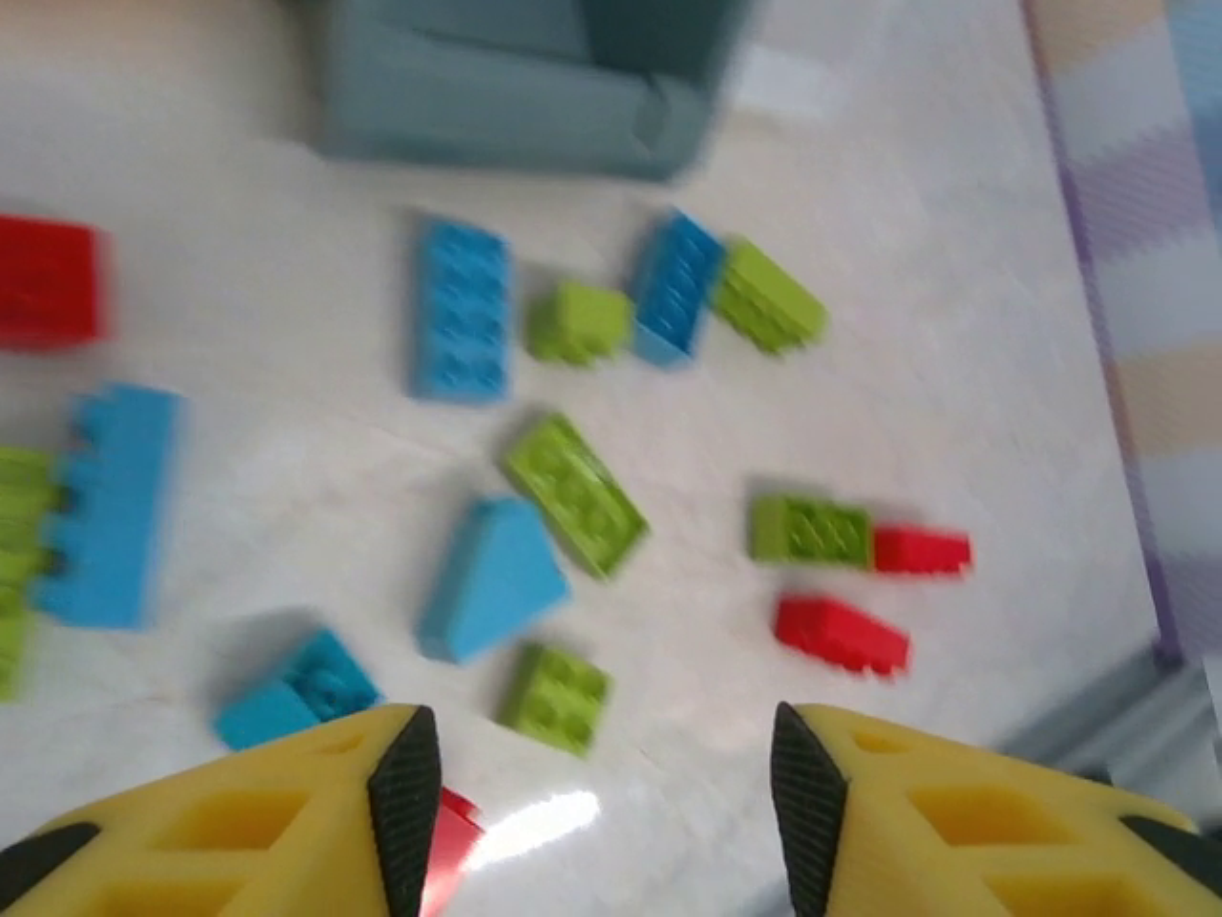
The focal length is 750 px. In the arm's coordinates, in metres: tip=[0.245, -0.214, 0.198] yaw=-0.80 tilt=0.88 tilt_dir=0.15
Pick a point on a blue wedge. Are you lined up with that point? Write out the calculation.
Blue wedge: pixel (493, 577)
Where the gripper would land if lowered straight down: (297, 684)
Error right in the image ~ 0.058 m
Error up in the image ~ 0.033 m
Image right, in the arm's axes = (cos(yaw), sin(yaw)) = (cos(-0.80), sin(-0.80)) = (0.697, -0.717)
Image up, in the arm's axes = (-sin(yaw), cos(yaw)) = (0.717, 0.697)
Move = error right * image right + error up * image up = 0.058 * (0.697, -0.717) + 0.033 * (0.717, 0.697) = (0.064, -0.019) m
Target = tip + move = (0.245, -0.214) + (0.064, -0.019) = (0.309, -0.233) m
Distance to move = sqrt(0.064**2 + (-0.019)**2) = 0.067 m
Lined up (within 0.02 m)? 0.067 >= 0.02, so no
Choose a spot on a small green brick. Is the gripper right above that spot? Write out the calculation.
Small green brick: pixel (554, 696)
Where the gripper would land if lowered straight down: (297, 684)
Error right in the image ~ 0.090 m
Error up in the image ~ -0.008 m
Image right, in the arm's axes = (cos(yaw), sin(yaw)) = (cos(-0.80), sin(-0.80)) = (0.697, -0.717)
Image up, in the arm's axes = (-sin(yaw), cos(yaw)) = (0.717, 0.697)
Move = error right * image right + error up * image up = 0.090 * (0.697, -0.717) + (-0.008) * (0.717, 0.697) = (0.057, -0.070) m
Target = tip + move = (0.245, -0.214) + (0.057, -0.070) = (0.302, -0.284) m
Distance to move = sqrt(0.057**2 + (-0.070)**2) = 0.090 m
Lined up (within 0.02 m)? 0.090 >= 0.02, so no
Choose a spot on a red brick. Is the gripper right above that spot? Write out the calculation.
Red brick: pixel (451, 841)
Where the gripper would land if lowered straight down: (297, 684)
Error right in the image ~ 0.047 m
Error up in the image ~ -0.047 m
Image right, in the arm's axes = (cos(yaw), sin(yaw)) = (cos(-0.80), sin(-0.80)) = (0.697, -0.717)
Image up, in the arm's axes = (-sin(yaw), cos(yaw)) = (0.717, 0.697)
Move = error right * image right + error up * image up = 0.047 * (0.697, -0.717) + (-0.047) * (0.717, 0.697) = (-0.001, -0.066) m
Target = tip + move = (0.245, -0.214) + (-0.001, -0.066) = (0.244, -0.280) m
Distance to move = sqrt((-0.001)**2 + (-0.066)**2) = 0.066 m
Lined up (within 0.02 m)? 0.066 >= 0.02, so no
